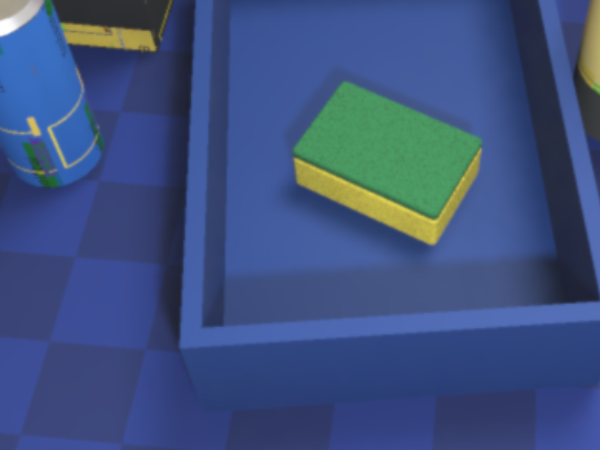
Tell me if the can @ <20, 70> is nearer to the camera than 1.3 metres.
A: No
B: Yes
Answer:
B
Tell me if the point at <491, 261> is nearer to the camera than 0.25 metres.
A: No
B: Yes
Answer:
A
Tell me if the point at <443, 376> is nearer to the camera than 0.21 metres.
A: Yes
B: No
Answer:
B
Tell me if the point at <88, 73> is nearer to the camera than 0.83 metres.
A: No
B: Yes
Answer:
B
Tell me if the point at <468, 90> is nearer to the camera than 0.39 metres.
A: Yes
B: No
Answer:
B
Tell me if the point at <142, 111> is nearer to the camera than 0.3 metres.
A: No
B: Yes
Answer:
A
